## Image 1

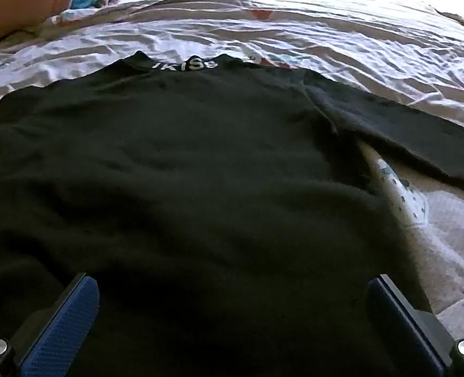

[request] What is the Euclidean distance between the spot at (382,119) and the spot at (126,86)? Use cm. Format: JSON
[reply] {"answer_cm": 32.5}
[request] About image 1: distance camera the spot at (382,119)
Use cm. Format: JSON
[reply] {"answer_cm": 35.1}
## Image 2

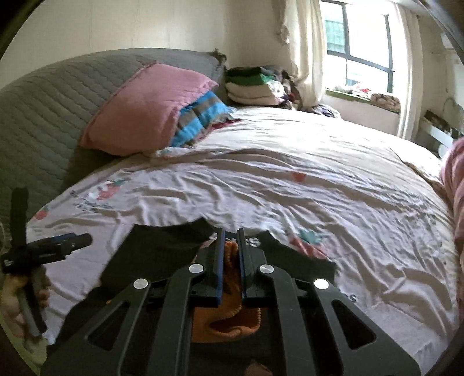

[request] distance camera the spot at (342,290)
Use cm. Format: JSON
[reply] {"answer_cm": 22.1}
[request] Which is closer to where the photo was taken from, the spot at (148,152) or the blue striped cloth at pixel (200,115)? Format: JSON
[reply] {"answer": "spot at (148,152)"}
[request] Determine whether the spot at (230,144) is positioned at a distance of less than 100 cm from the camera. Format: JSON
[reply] {"answer": true}
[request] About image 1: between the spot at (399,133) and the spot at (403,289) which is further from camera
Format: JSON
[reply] {"answer": "spot at (399,133)"}
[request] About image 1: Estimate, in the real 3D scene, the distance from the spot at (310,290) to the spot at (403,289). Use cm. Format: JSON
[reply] {"answer_cm": 6.4}
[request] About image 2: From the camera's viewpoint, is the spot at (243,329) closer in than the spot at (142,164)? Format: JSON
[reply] {"answer": true}
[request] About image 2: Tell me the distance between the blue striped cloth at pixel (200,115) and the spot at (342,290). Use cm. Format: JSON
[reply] {"answer_cm": 78.1}
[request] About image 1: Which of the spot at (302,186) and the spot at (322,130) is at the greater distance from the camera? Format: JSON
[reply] {"answer": "spot at (322,130)"}
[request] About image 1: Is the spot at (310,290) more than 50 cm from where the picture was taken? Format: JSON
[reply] {"answer": false}
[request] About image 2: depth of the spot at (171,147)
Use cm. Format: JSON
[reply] {"answer_cm": 62.3}
